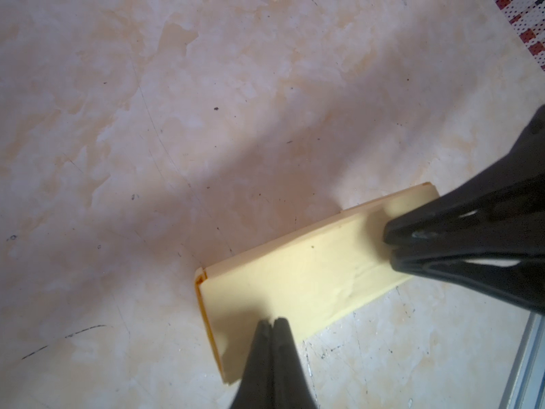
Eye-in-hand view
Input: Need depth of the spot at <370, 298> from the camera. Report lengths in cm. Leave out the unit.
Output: 11.8
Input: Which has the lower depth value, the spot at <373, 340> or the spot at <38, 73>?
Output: spot at <38, 73>
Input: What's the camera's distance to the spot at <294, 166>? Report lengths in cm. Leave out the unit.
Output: 23.2
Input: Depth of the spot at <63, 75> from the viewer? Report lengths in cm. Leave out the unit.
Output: 18.3
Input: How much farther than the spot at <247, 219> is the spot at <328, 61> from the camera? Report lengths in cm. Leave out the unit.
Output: 5.7
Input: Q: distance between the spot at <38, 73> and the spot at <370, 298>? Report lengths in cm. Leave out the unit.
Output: 27.8
